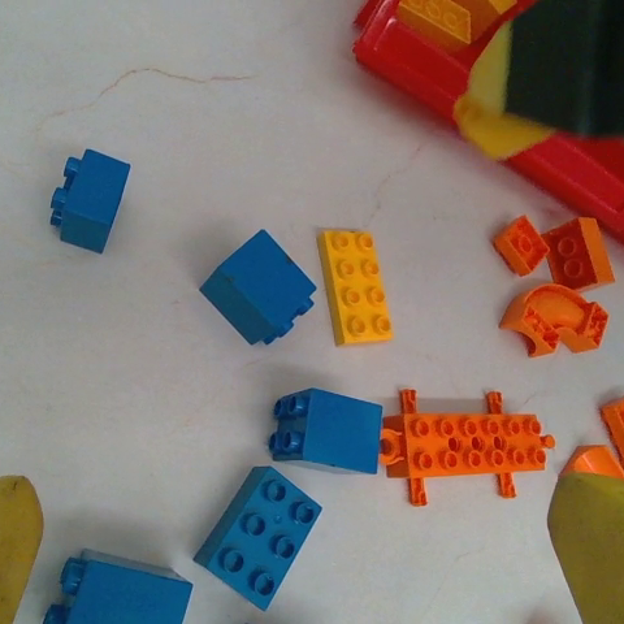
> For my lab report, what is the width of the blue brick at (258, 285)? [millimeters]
I'd estimate 42mm.
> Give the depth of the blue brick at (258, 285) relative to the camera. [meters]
The camera is 0.229m from the blue brick at (258, 285).
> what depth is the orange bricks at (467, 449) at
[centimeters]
That's 26.8cm.
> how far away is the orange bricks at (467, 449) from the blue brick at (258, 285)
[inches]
roughly 5.6in
